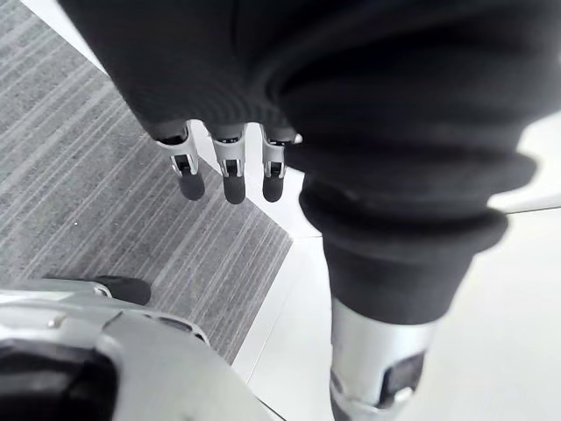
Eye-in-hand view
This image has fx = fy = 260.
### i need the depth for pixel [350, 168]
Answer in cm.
The depth is 5.7 centimetres.

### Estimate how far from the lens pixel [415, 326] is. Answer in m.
Depth: 0.070 metres.

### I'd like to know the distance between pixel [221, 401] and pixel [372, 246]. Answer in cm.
Best guess: 6.9 centimetres.

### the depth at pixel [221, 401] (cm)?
Looks like 8.4 centimetres.

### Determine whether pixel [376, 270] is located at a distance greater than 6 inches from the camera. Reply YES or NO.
NO

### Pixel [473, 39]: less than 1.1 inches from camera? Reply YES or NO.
NO

